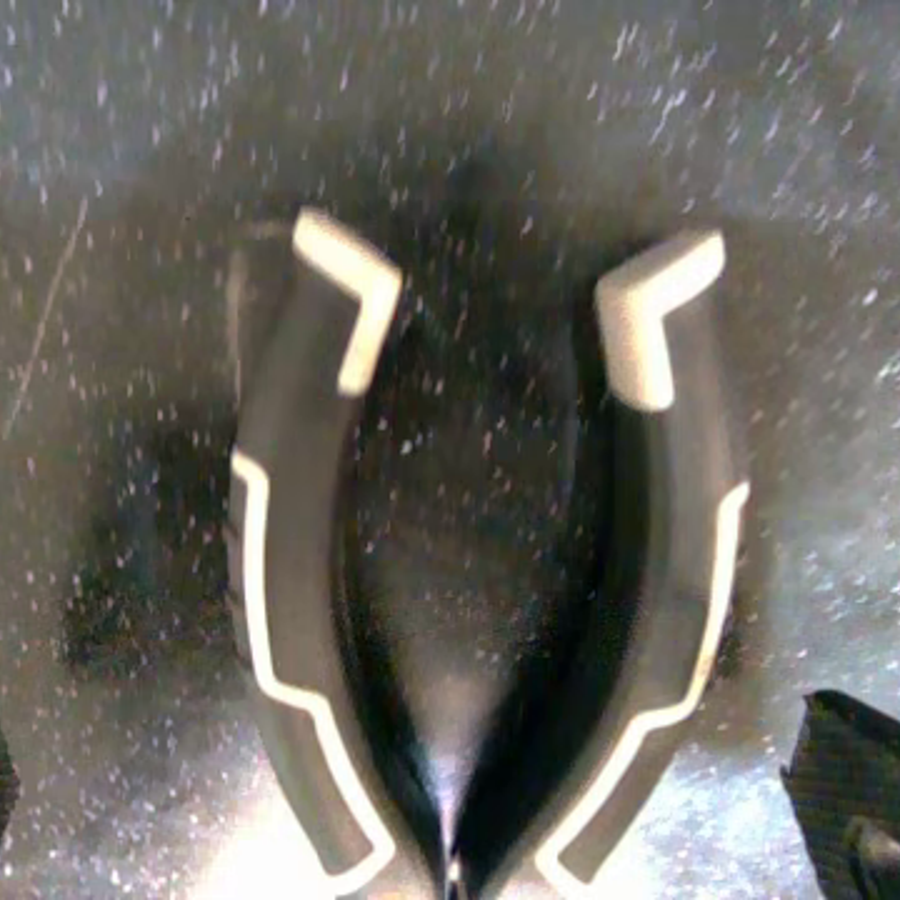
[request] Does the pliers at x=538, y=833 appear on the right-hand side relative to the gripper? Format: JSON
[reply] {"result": true}
